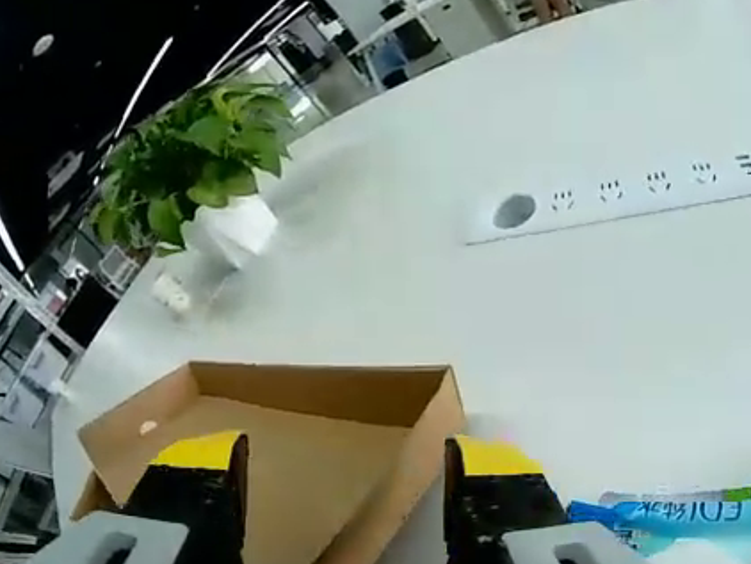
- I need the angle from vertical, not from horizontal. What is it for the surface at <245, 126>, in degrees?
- 31°.
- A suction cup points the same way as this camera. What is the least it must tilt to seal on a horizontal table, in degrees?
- 57°.
